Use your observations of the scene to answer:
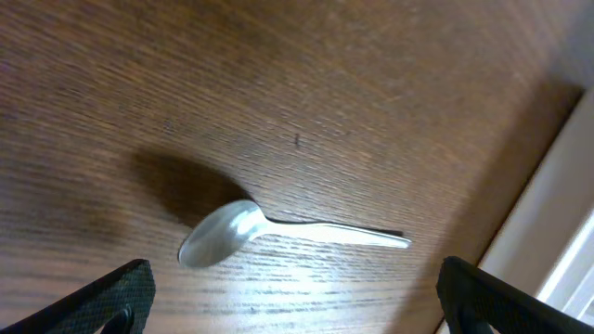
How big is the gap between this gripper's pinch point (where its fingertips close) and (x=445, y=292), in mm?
47

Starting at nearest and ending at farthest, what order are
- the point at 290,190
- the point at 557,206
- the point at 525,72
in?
the point at 290,190 < the point at 525,72 < the point at 557,206

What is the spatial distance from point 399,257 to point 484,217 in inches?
3.44

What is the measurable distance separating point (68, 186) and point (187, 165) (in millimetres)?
34

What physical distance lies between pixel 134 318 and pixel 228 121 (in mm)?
66

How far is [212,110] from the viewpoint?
100mm

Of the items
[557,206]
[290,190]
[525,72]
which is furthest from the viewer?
[557,206]

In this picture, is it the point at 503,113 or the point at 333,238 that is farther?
the point at 503,113

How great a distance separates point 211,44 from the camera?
0.092 metres

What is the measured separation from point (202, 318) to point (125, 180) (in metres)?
0.072

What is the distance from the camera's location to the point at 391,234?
0.572ft

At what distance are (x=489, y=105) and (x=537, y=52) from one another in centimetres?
4.6

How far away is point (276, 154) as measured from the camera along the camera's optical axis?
0.118 metres

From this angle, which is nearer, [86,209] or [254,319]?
[86,209]

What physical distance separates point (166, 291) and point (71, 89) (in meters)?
0.079

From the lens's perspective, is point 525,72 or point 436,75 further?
point 525,72

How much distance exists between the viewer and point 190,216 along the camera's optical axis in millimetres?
110

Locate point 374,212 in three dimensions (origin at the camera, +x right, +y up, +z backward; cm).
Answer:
(4.1, -2.4, -16.0)

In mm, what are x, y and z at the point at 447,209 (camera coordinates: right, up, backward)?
(97, -27, -194)

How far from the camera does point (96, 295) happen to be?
0.229ft

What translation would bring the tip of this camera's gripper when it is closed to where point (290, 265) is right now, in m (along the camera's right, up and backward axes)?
(-0.003, -0.013, -0.049)

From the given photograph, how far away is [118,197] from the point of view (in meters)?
0.095

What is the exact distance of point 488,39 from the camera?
0.153 meters

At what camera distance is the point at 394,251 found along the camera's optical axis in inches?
7.23

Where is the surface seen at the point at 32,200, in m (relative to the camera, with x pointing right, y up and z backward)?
(-0.075, -0.009, -0.085)

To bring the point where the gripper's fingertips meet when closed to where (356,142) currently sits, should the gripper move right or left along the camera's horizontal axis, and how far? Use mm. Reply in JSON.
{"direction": "right", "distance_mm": 27}

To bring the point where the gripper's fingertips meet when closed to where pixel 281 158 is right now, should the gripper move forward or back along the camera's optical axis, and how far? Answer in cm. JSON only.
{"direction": "forward", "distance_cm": 2.4}
